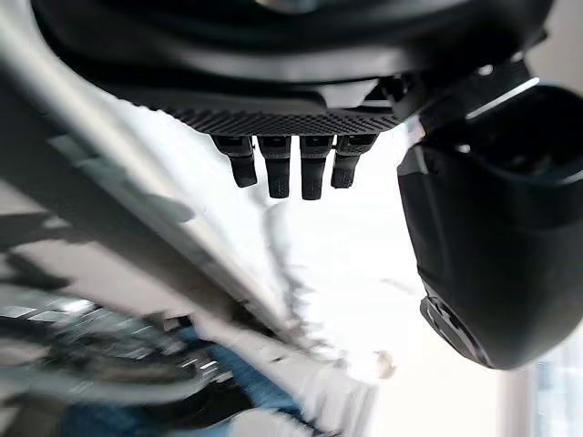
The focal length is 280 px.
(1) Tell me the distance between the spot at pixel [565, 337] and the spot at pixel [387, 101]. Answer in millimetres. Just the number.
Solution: 71
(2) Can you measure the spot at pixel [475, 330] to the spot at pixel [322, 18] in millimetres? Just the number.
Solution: 77
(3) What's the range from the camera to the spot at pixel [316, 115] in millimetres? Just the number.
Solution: 73
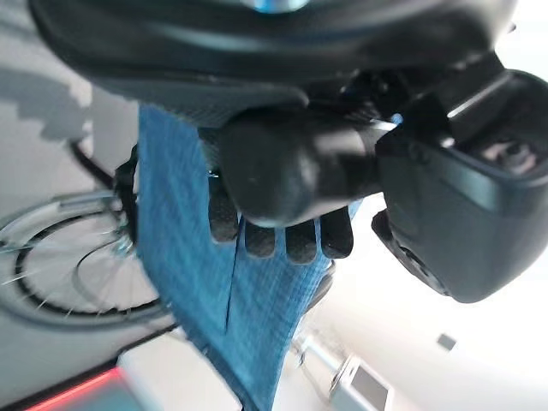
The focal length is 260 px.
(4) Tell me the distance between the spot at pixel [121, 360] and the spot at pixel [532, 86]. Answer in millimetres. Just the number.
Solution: 1504
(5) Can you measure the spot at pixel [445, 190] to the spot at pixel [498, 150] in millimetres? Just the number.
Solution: 11
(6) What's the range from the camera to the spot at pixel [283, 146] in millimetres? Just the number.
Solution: 63
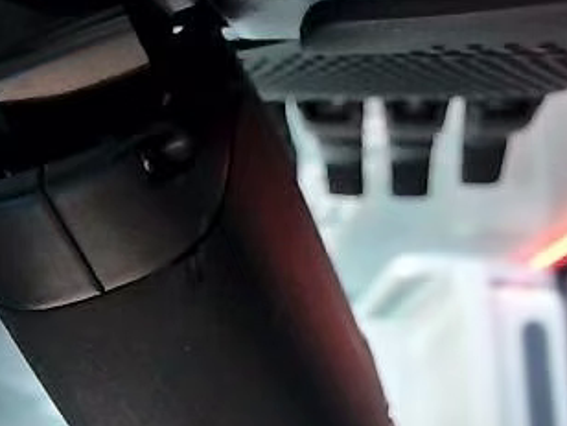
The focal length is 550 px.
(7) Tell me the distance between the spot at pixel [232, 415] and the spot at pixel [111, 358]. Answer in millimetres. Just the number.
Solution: 17
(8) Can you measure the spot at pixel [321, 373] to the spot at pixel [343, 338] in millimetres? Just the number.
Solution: 6
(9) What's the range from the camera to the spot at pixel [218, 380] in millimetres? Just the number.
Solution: 69
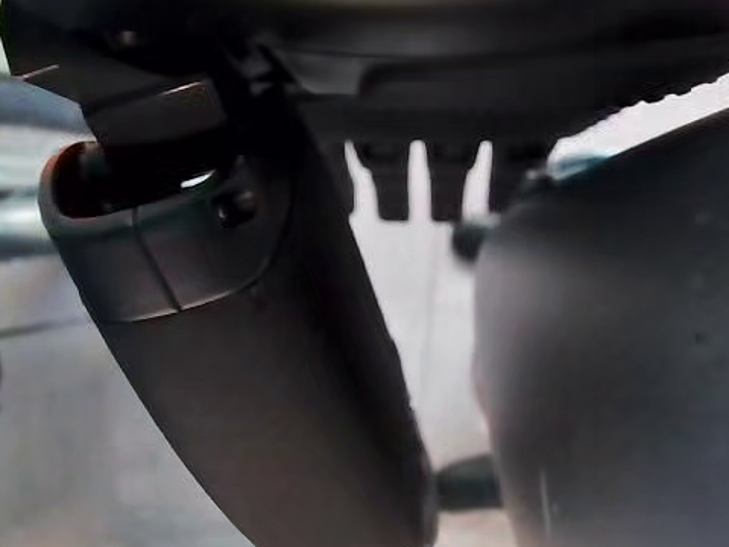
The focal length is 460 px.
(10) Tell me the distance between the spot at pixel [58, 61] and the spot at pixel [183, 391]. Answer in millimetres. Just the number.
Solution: 42
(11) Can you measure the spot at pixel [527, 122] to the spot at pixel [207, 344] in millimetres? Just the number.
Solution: 55
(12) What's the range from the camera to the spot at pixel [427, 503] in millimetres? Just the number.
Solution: 97
